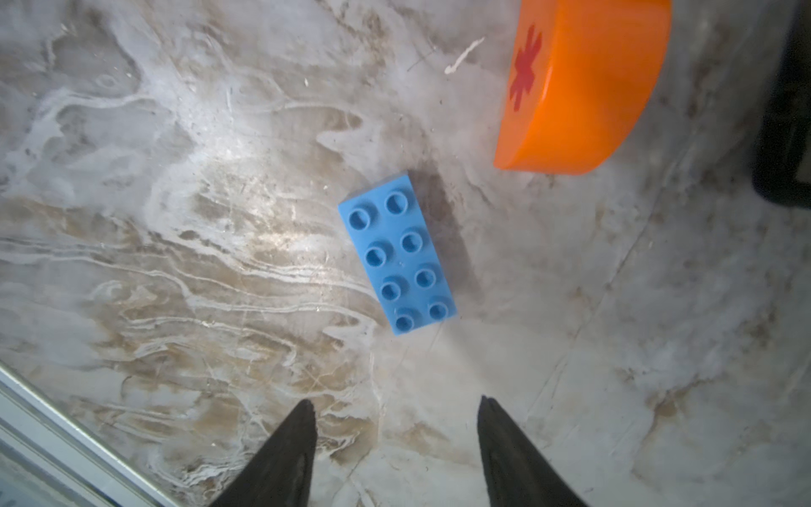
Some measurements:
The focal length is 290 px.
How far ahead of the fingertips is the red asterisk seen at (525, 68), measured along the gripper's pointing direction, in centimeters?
5.3 centimeters

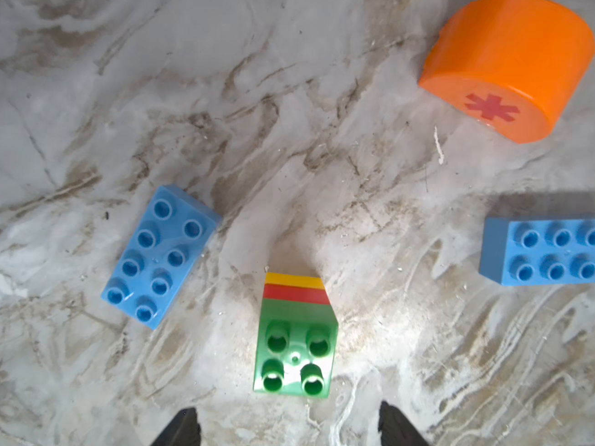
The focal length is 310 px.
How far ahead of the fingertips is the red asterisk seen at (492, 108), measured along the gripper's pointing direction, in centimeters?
9.1 centimeters

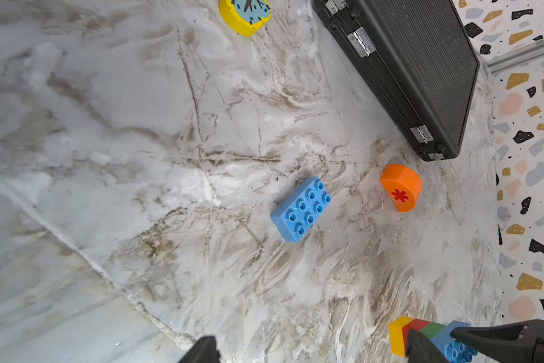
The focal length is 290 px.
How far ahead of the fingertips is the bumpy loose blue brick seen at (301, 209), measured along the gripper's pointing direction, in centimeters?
18.0 centimeters

